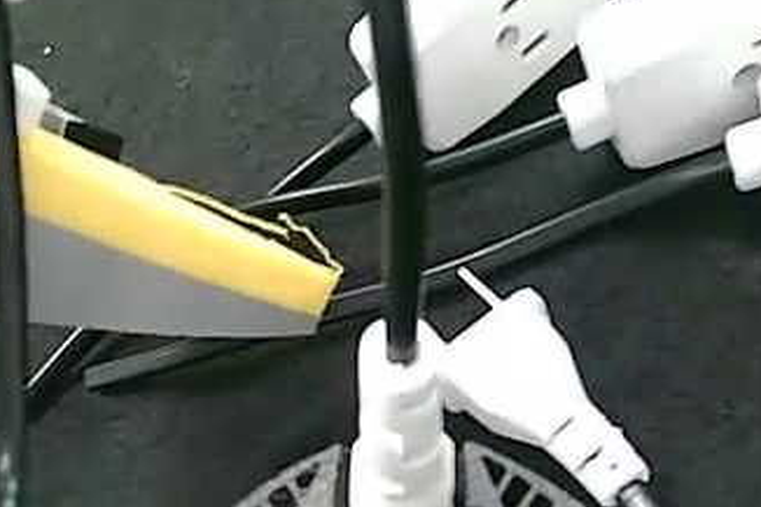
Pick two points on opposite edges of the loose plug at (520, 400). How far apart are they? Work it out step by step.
Actual size ≈ 1.9 cm
Endpoints: (482, 424), (575, 367)
Size in pixels = sqrt((575 - 482)^2 + (424 - 367)^2) = 109 px
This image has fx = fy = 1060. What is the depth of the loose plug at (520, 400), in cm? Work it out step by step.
Distance = focal length * actual size / size in pixels = 1060 * 1.9 / 109 = 18.5 cm
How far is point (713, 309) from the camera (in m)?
0.181
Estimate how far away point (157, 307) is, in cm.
16.1
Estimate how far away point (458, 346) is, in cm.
18.3
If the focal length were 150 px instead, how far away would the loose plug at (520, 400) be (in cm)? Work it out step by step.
Distance = focal length * actual size / size in pixels = 150 * 1.9 / 109 = 2.6 cm
